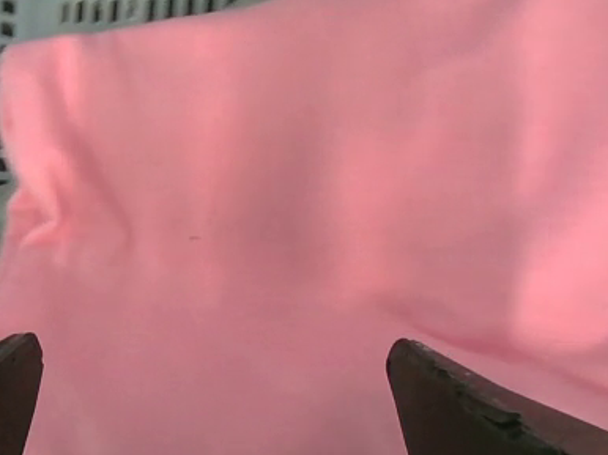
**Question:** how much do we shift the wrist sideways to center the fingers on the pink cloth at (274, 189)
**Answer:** Right by 2.0 cm

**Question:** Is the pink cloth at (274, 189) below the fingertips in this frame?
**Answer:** No

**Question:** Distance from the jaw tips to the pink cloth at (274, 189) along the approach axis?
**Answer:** 8.2 cm

